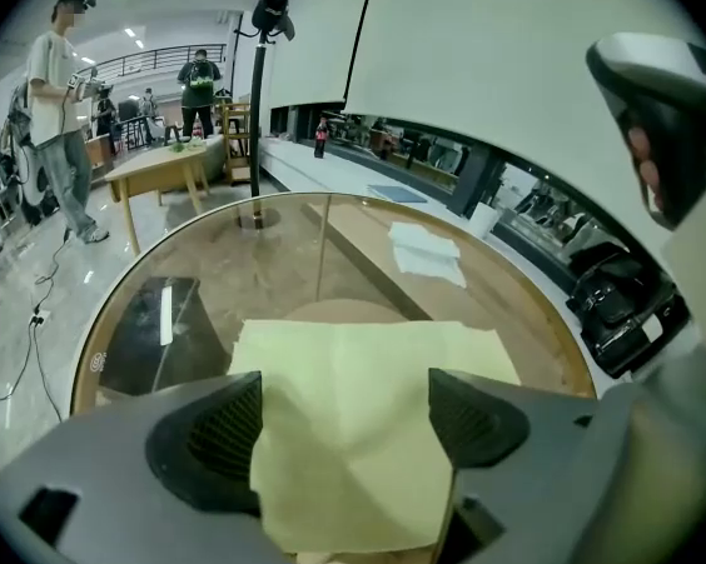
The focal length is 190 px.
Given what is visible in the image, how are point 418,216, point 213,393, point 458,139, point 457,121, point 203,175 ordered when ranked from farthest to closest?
point 203,175, point 458,139, point 457,121, point 418,216, point 213,393

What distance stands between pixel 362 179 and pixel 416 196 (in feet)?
0.899

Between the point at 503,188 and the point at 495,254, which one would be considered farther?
the point at 503,188

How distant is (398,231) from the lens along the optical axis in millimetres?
238

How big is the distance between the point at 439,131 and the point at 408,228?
0.889m

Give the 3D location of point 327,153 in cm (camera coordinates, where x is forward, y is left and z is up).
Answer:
(126.9, 19.4, 98.3)

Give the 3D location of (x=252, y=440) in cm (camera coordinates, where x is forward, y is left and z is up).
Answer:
(8.4, 5.9, -9.4)

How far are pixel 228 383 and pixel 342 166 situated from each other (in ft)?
3.709

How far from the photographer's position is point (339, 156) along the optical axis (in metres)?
1.193

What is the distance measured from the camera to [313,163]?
97.7 centimetres

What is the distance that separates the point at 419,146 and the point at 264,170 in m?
1.579

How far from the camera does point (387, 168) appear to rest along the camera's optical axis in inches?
36.71

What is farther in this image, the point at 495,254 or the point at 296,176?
the point at 296,176

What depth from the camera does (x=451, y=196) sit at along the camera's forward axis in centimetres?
67.0

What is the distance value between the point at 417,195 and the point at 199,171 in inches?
40.40

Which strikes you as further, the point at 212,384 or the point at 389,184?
the point at 389,184

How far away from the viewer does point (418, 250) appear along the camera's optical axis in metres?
0.229

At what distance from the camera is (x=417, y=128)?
0.857m

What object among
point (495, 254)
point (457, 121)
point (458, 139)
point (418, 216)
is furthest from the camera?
point (458, 139)

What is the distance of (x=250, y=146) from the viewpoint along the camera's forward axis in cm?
81.3

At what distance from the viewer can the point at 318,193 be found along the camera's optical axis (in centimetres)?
35.8

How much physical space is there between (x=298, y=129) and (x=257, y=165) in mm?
963

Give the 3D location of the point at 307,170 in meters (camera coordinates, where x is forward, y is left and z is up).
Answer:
(1.032, 0.276, 0.677)
